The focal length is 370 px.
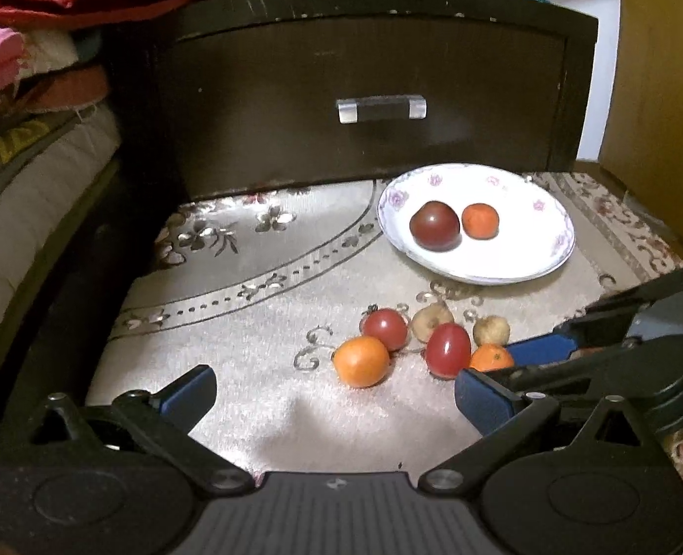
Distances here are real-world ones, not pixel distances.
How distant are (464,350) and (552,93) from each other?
344mm

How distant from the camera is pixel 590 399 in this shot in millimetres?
103

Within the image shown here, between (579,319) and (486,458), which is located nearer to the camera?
(486,458)

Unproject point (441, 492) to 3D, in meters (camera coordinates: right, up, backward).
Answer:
(0.018, -0.038, -0.056)

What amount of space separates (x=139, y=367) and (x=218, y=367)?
66 mm

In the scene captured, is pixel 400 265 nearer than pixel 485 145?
Yes

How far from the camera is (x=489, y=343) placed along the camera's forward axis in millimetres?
220

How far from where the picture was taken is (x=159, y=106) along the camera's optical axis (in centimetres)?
32.3

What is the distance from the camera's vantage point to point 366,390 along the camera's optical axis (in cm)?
22.6

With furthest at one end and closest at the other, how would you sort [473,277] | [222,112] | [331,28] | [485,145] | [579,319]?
[485,145], [222,112], [331,28], [473,277], [579,319]

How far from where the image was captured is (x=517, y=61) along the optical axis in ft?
1.052

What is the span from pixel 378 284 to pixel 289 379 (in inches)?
4.31

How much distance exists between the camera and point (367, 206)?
377 millimetres

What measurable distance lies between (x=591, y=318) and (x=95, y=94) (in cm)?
45.3

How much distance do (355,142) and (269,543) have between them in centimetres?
38.6

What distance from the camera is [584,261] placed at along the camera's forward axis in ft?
0.973

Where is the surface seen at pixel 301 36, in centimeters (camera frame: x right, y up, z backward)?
(-3.8, 23.1, -29.6)

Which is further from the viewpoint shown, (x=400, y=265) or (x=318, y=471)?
(x=400, y=265)

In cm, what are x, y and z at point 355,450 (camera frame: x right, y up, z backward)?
(0.9, -10.0, -19.5)

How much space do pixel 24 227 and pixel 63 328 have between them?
82mm

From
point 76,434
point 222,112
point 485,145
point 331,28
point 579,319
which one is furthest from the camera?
point 485,145

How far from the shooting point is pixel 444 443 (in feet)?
0.634

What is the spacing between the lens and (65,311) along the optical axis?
0.226 metres
